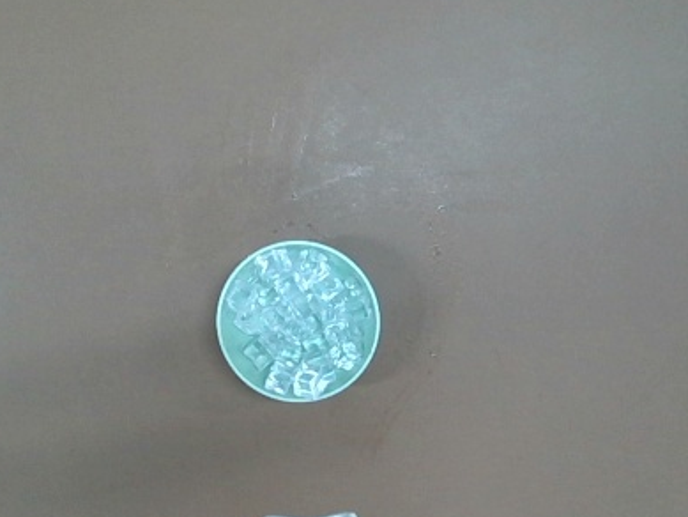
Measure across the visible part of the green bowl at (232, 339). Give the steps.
Real size ~ 13.4 cm
Edges: (216, 321), (379, 321)
Size in pixels = 379 - 216 = 163 px
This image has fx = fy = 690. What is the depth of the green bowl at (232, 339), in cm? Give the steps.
Distance = focal length * real size / size in pixels = 690 * 13.4 / 163 = 56.7 cm
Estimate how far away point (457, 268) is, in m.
0.608
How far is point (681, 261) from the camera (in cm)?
60.7
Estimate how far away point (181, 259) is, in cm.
60.7
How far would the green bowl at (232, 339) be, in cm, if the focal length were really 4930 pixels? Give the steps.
Distance = focal length * real size / size in pixels = 4930 * 13.4 / 163 = 405.3 cm
